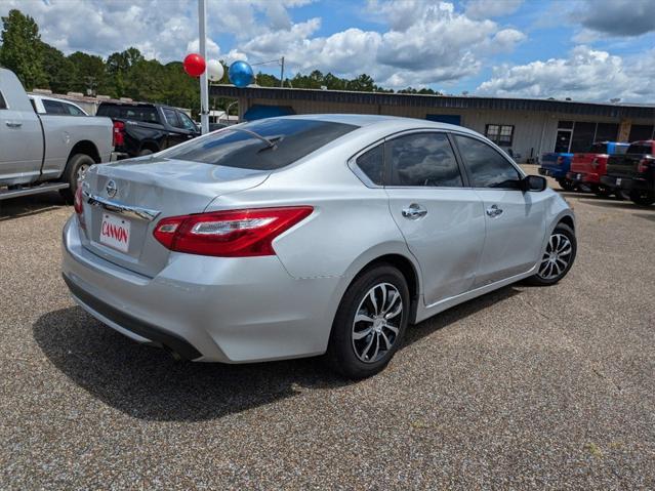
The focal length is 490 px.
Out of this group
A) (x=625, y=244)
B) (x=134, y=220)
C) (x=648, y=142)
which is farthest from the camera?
(x=648, y=142)

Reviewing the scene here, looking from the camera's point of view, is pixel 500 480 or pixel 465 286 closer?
pixel 500 480

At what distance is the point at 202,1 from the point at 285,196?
10.7 metres

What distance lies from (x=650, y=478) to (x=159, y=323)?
242 cm

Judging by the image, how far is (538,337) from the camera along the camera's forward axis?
379 cm

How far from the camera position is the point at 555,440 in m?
2.51

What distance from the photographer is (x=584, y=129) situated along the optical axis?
30484 mm

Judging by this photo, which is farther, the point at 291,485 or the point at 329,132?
the point at 329,132

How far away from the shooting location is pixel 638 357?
3.55m

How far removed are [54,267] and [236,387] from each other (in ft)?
9.72

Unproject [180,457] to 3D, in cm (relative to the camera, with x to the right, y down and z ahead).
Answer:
(-66, 96, 219)

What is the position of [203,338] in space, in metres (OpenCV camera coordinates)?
(-0.58, 0.44, 2.29)

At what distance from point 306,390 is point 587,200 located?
559 inches

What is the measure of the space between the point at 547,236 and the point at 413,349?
2.04 metres

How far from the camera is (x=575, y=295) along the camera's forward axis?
16.0 ft

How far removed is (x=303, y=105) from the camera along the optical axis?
30.3 metres

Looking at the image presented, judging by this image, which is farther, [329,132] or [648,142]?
[648,142]

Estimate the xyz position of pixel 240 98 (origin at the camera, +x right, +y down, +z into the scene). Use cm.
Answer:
(-531, -894, 2966)

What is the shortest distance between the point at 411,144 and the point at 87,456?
2555 millimetres

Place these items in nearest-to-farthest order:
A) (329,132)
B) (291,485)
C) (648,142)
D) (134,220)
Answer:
(291,485) → (134,220) → (329,132) → (648,142)

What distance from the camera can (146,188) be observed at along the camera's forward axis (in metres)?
2.48

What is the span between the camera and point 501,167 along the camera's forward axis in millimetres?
4082

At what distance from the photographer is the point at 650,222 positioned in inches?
416
